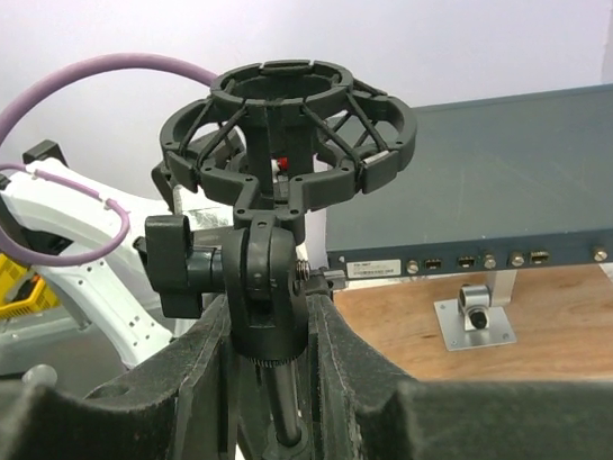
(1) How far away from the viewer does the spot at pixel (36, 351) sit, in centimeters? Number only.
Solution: 87.2
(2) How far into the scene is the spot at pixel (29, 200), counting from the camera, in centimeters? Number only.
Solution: 40.6
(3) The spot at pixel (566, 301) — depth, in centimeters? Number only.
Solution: 68.2
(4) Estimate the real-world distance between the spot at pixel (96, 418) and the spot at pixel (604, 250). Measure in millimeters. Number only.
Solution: 449
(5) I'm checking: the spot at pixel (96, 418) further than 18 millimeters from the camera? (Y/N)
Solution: Y
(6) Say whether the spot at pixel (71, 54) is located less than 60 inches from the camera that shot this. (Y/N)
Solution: Y
